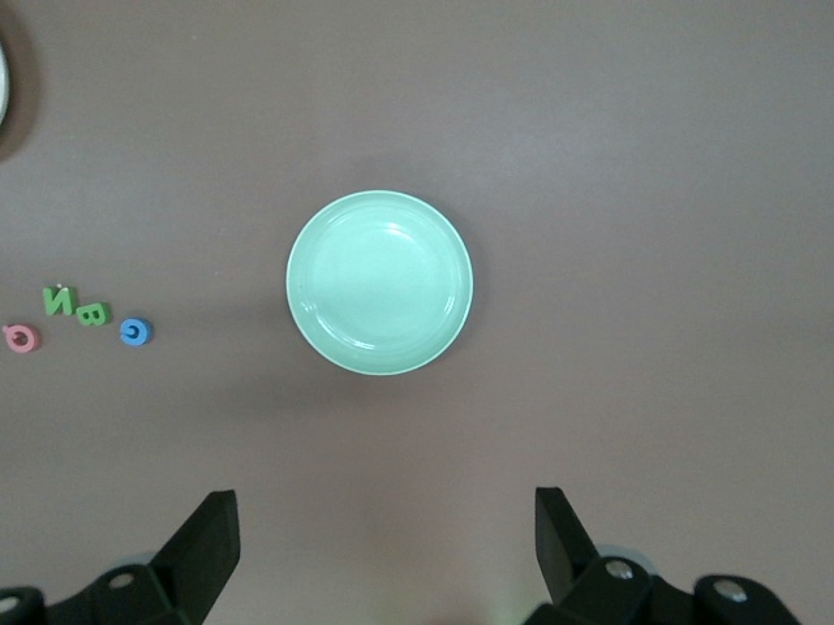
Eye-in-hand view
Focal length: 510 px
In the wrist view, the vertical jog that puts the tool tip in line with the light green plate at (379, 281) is 0.050 m up.
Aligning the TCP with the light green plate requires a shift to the left.
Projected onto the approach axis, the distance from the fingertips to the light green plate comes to 0.401 m.
